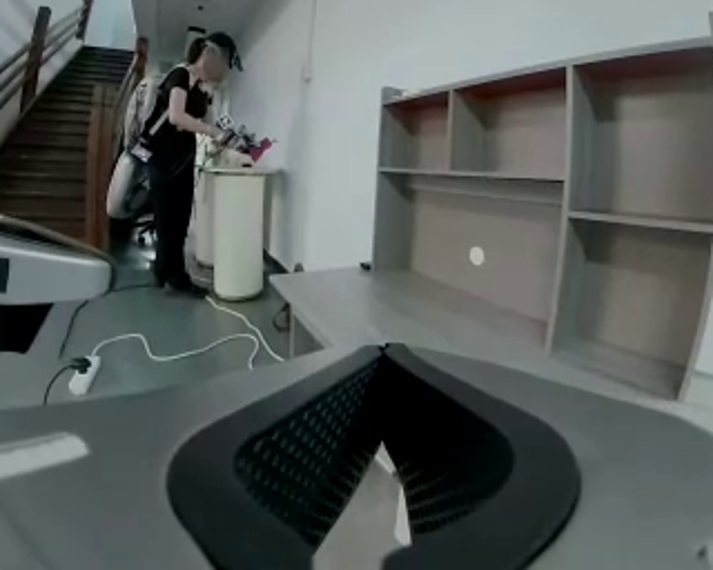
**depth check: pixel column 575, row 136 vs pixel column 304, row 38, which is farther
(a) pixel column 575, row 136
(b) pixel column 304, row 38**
b

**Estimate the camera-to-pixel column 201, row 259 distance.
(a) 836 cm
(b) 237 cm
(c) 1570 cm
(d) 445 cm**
b

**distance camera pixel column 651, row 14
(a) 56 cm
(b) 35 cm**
b

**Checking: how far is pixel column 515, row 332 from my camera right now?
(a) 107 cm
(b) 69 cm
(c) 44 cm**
b

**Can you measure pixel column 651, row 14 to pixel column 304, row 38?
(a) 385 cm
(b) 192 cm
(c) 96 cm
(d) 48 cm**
b

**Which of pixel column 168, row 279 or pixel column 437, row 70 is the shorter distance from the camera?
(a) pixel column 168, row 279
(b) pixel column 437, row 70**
b

